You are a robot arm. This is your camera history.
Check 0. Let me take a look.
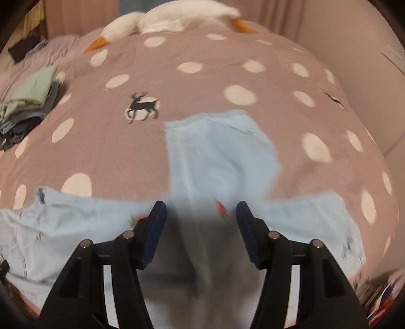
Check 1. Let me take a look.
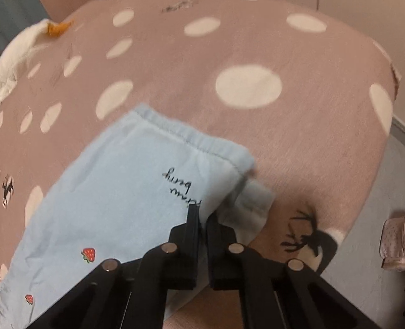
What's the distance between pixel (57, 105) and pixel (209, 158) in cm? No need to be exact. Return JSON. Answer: {"estimate_cm": 36}
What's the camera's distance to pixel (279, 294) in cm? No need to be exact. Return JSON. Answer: {"estimate_cm": 6}
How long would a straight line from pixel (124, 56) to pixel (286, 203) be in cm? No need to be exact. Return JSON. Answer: {"estimate_cm": 35}
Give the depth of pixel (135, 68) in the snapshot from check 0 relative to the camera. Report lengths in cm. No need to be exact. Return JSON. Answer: {"estimate_cm": 35}
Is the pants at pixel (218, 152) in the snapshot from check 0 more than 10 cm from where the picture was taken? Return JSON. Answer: {"estimate": true}
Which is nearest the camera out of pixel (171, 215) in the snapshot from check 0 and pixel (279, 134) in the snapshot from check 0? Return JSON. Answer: {"estimate": "pixel (171, 215) in the snapshot from check 0"}
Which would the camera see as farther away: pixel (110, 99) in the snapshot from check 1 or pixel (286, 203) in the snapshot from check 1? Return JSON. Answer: {"estimate": "pixel (110, 99) in the snapshot from check 1"}
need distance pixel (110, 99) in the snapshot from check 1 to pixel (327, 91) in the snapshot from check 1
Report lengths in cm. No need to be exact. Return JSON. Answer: {"estimate_cm": 27}
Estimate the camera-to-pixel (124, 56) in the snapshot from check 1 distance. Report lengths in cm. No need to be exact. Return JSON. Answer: {"estimate_cm": 29}
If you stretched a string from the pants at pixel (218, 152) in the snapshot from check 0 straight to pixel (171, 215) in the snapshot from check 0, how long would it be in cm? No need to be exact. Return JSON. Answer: {"estimate_cm": 10}
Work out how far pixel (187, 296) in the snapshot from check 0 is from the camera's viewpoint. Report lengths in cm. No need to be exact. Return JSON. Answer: {"estimate_cm": 11}
